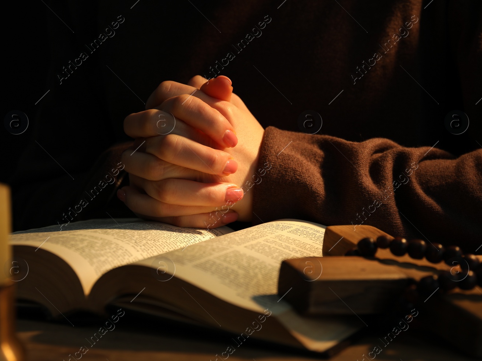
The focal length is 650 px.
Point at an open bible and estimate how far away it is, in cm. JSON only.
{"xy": [177, 275], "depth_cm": 34.7}
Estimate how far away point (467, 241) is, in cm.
49.7
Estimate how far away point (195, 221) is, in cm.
49.8
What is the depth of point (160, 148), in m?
0.48
